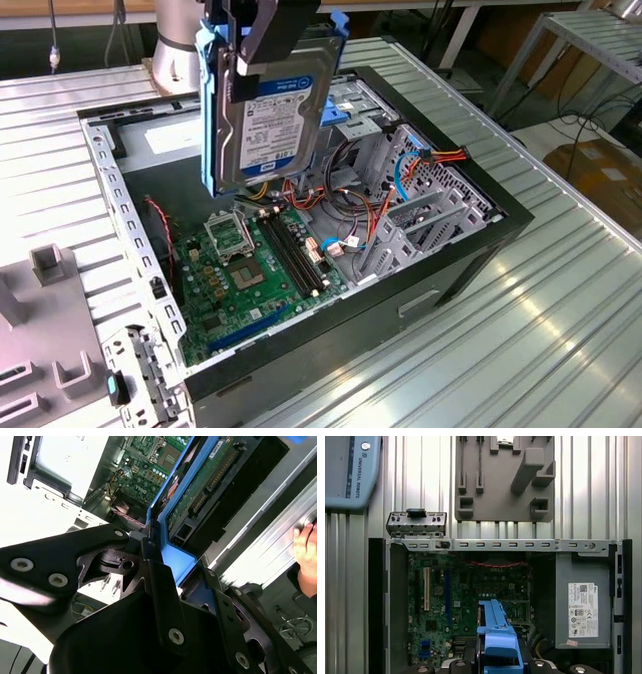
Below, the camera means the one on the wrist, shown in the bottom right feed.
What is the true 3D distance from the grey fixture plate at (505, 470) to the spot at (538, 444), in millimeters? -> 93 mm
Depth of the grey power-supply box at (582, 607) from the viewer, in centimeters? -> 31.6 cm
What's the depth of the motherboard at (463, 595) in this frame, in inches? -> 17.8 in
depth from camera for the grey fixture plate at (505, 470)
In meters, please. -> 0.475 m
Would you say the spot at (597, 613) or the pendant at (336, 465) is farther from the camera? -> the pendant at (336, 465)
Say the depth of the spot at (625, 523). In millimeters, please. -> 487 mm
